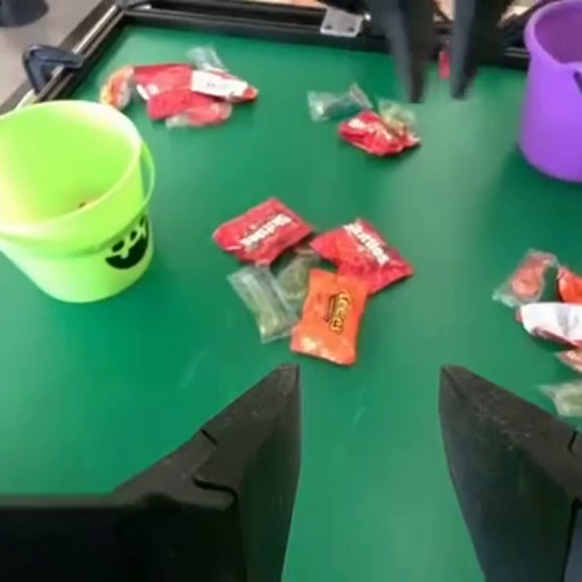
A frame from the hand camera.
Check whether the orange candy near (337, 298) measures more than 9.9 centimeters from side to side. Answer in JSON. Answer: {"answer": false}
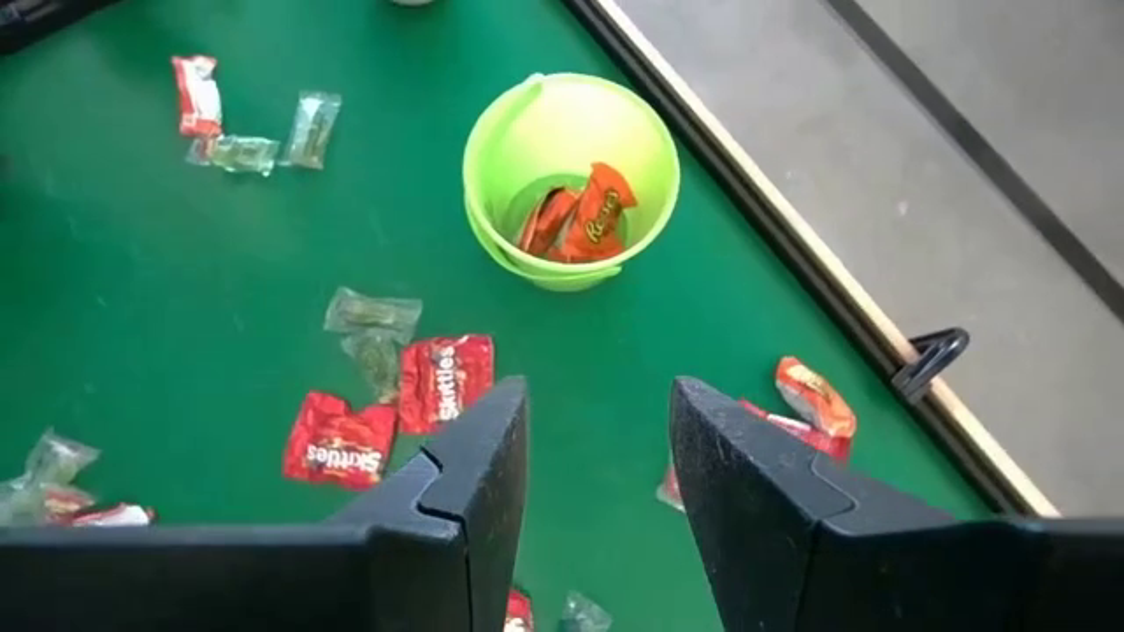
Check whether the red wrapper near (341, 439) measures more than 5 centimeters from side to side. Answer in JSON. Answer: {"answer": true}
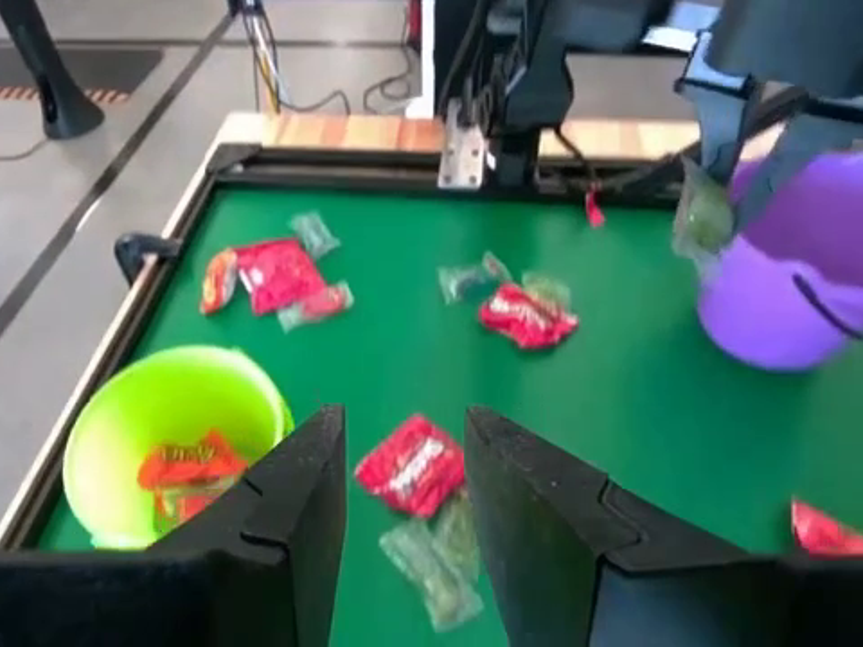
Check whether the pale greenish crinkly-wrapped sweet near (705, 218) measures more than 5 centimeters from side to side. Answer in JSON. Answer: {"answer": false}
